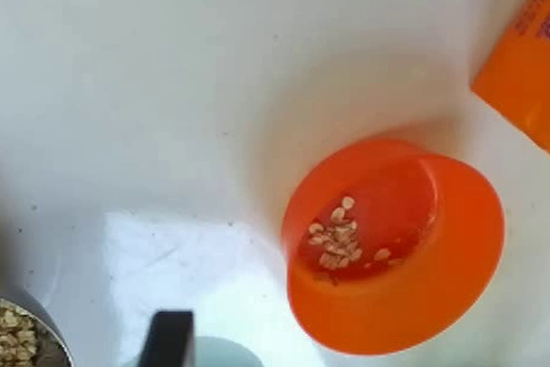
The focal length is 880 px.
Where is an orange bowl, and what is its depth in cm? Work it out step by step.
Location: (422, 307)
Edges: (347, 353), (425, 148)
Apparent span = √((425 − 347)² + (353 − 148)²) = 219 px
True span ≈ 11.5 cm
Distance from the camera = focal length × true span ÷ apparent span = 880 × 11.5 ÷ 219 = 46.2 cm
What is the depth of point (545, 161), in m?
0.497
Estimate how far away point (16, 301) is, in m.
0.388
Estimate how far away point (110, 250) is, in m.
0.451
